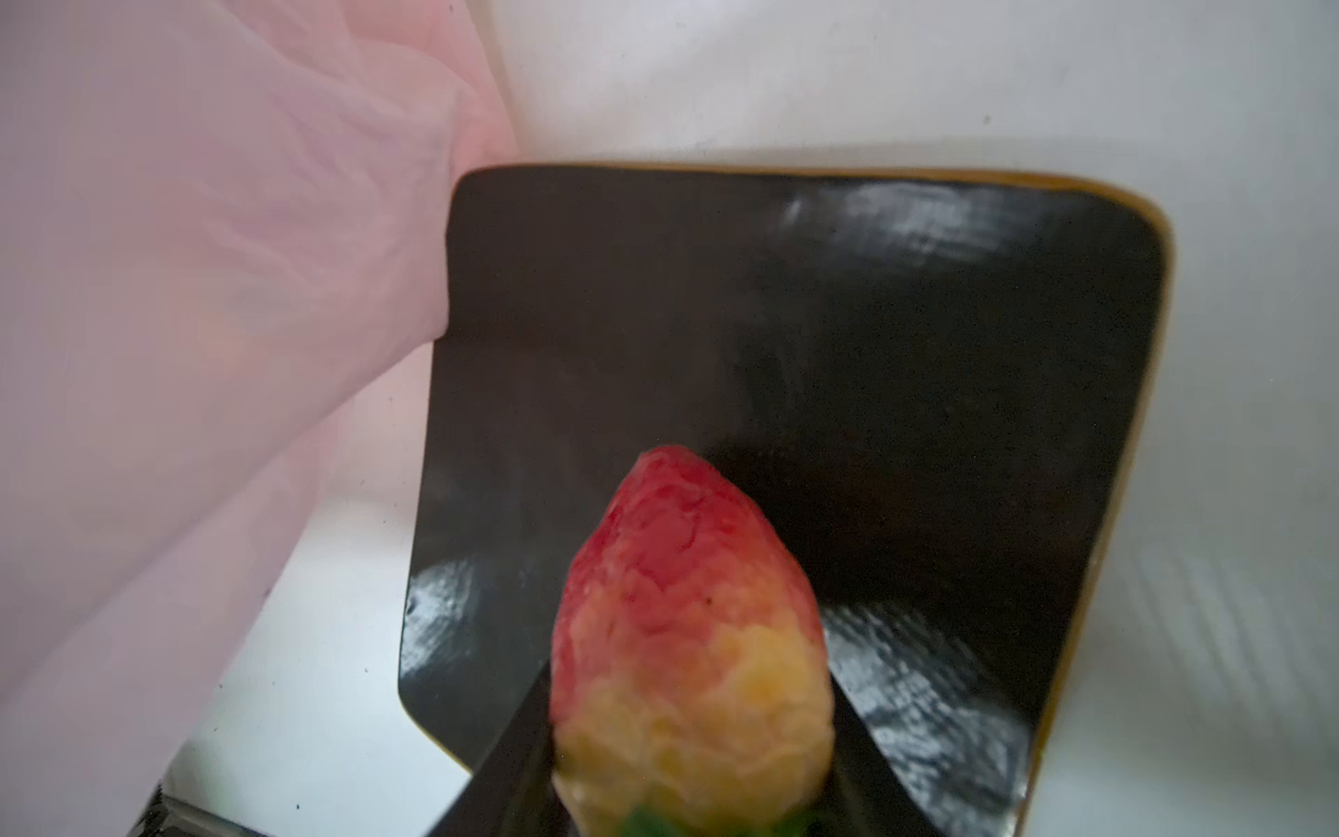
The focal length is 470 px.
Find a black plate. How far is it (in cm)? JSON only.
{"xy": [890, 341], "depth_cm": 10.5}
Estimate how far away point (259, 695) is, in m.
0.310
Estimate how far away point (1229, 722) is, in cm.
9.1
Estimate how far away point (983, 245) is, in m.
0.094
